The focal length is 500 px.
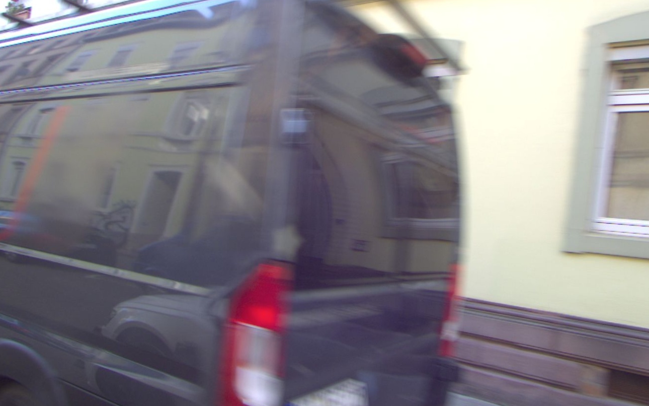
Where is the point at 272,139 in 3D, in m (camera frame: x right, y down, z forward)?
(-0.15, -0.18, 1.54)

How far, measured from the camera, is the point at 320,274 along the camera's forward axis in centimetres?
186

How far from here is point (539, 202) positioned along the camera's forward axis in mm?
4951

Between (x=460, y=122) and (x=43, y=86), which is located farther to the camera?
(x=460, y=122)

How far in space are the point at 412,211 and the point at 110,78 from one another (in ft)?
4.85

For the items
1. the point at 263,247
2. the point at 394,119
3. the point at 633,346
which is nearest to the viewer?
the point at 263,247

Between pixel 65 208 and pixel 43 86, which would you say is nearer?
pixel 65 208

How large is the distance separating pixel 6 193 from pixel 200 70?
4.32 ft

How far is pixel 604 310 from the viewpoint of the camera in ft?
14.7

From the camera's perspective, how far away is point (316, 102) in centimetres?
182

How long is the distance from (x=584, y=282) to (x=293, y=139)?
13.3 feet

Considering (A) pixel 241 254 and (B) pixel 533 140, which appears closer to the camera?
(A) pixel 241 254

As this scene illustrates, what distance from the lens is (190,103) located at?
1812 mm

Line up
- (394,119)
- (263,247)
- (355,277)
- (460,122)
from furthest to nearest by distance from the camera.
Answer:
(460,122), (394,119), (355,277), (263,247)

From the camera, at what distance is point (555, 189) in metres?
4.88

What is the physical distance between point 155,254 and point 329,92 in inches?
33.0

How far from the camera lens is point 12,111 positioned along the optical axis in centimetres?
250

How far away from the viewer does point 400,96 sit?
240cm

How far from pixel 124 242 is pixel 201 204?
469 mm

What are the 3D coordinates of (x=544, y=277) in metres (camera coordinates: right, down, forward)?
(2.19, 0.71, 4.81)

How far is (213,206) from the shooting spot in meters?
1.61

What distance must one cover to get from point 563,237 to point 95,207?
430 cm

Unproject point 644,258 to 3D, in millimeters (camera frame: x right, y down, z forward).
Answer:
(2873, 476, 4318)
